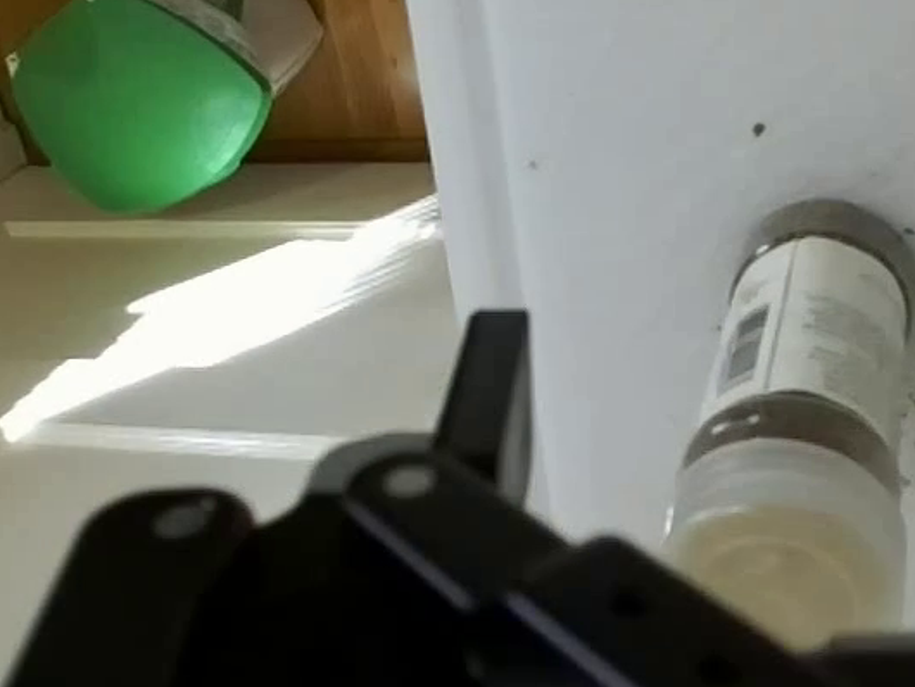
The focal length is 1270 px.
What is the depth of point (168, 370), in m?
1.163
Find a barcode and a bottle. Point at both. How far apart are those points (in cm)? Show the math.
Barcode: pixel (744, 347), depth ≈ 26.4 cm
Bottle: pixel (782, 534), depth ≈ 22.0 cm
Gap in the image plane ≈ 2.8 cm
Depth gap = 26.4 − 22.0 = 4.4 cm
Straight-line distance = √(gap in the image plane² + depth gap²) = √(2.8² + 4.4²) = 5.2 cm
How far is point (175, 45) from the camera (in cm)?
125.7
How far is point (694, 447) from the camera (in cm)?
24.4
